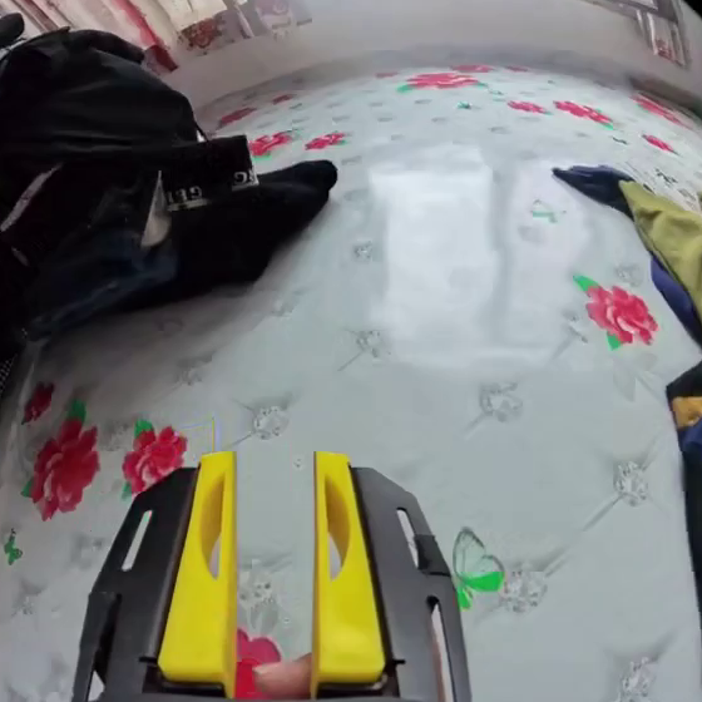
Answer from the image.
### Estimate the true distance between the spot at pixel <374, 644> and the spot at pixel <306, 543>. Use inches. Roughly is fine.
Around 7 inches, point to point.

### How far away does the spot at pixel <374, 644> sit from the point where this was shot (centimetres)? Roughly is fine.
About 5 centimetres from the camera.

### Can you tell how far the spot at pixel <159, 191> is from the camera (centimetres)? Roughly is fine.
33 centimetres, roughly.

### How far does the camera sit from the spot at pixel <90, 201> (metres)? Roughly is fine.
Roughly 0.29 metres.

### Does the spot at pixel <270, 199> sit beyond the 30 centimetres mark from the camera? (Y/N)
Y.

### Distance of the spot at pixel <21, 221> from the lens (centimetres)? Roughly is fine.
It's about 28 centimetres away.

